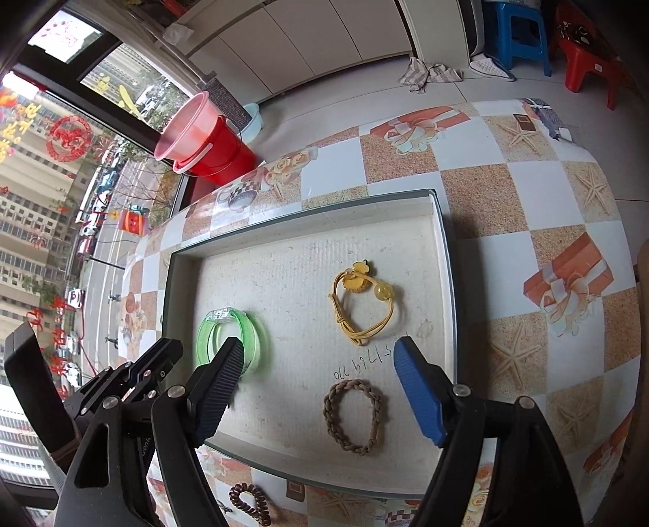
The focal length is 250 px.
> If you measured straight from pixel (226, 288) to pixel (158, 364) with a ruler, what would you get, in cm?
It comes to 11.5 cm.
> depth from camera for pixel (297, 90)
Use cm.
Close to 123.2 cm.
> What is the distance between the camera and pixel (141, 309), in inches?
I'd estimate 14.0 in.
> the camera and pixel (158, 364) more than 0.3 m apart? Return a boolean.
false
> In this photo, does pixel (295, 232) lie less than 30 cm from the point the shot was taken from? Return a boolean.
true
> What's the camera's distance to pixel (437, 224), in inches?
Looks like 6.3 in.
